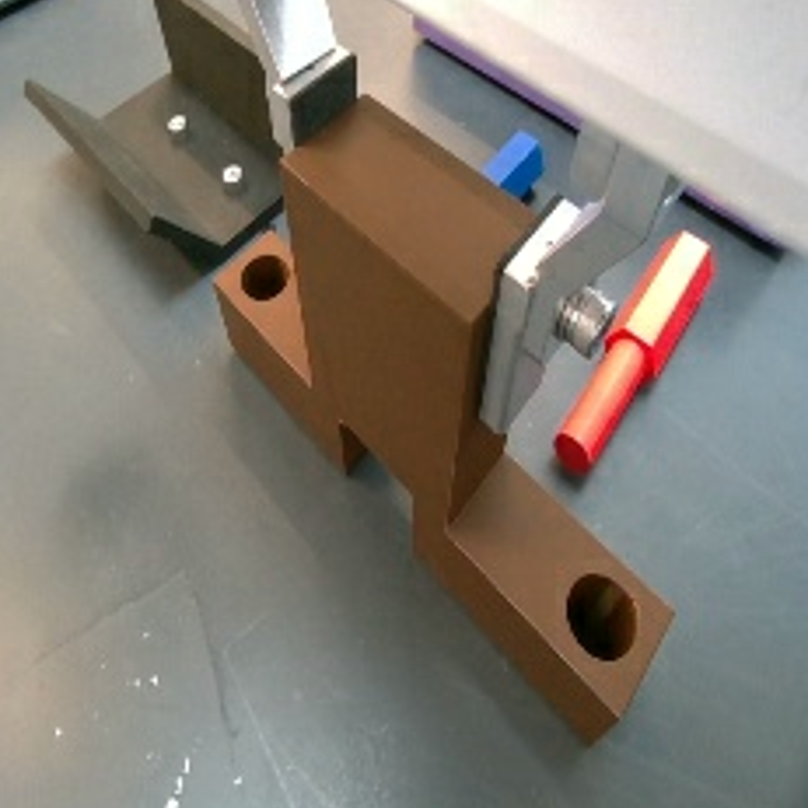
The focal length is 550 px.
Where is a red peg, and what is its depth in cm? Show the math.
Pixel: (673, 288)
Endpoints: (570, 465), (699, 241)
Apparent span = sqrt((699 - 570)**2 + (465 - 241)**2) = 258 px
Real span ~ 9.8 cm
Distance from the camera = focal length * real span / apparent span = 550 * 9.8 / 258 = 20.9 cm
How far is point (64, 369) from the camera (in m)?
0.24
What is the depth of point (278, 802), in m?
0.16
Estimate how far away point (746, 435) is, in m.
0.21
